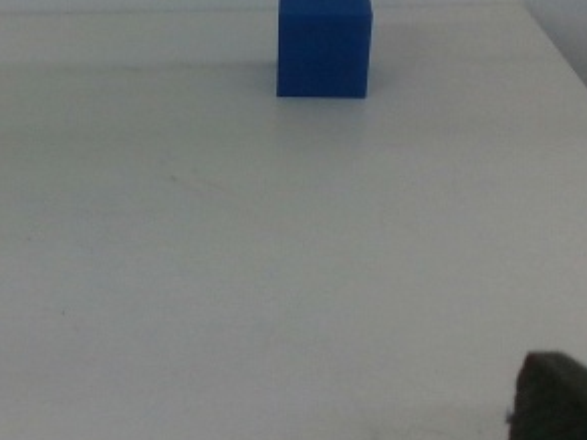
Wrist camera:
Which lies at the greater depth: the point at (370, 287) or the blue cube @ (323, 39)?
the blue cube @ (323, 39)

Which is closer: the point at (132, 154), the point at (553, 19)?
the point at (132, 154)

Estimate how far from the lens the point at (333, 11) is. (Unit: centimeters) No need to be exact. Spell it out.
forty-nine centimetres

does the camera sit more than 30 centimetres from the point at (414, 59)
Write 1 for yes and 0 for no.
1

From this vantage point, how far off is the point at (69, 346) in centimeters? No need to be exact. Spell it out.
thirty-four centimetres

